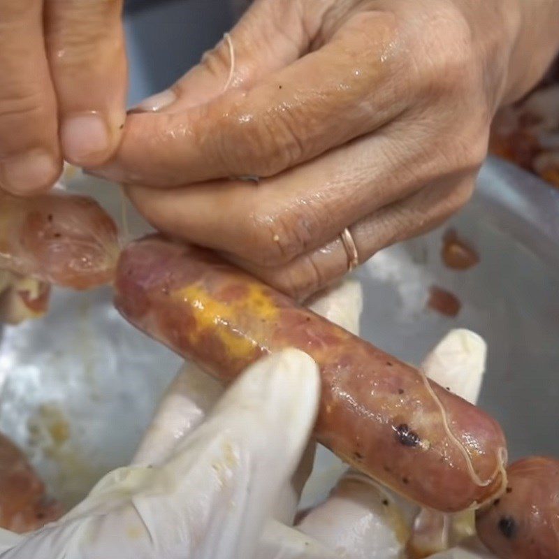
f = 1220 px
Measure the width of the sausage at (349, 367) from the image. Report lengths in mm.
31 mm
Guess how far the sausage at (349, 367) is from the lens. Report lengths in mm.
346 mm
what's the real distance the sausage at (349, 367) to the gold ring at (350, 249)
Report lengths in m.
0.04 m
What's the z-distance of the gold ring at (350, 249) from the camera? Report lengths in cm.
37 cm
